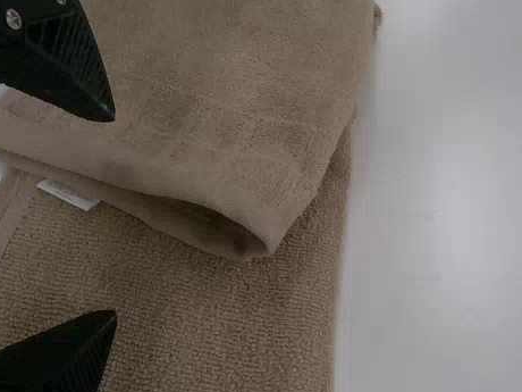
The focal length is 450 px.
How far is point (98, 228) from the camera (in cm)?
20.9
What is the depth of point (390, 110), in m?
0.32
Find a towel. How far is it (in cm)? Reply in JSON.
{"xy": [235, 46], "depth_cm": 26.4}
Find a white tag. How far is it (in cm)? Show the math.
Location: (53, 188)
Endpoints: (40, 183), (94, 206)
Apparent span = sqrt((94 - 40)^2 + (206 - 183)^2) = 59 px
True span ≈ 2.9 cm
Distance = focal length * true span / apparent span = 450 * 2.9 / 59 = 22.1 cm
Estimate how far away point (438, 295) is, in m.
0.25
